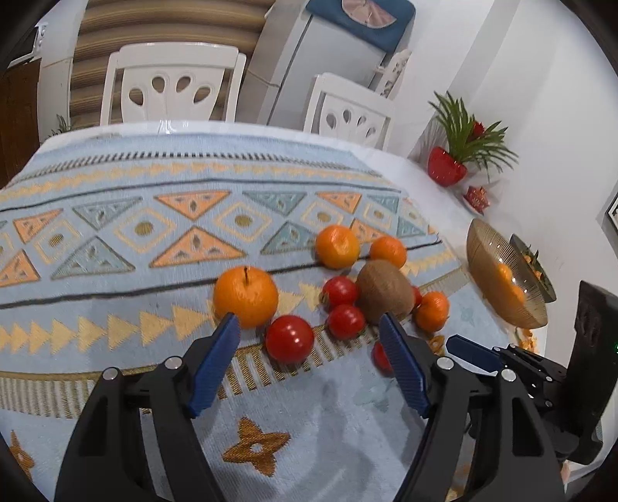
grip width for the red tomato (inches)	1.3
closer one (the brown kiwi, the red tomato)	red tomato
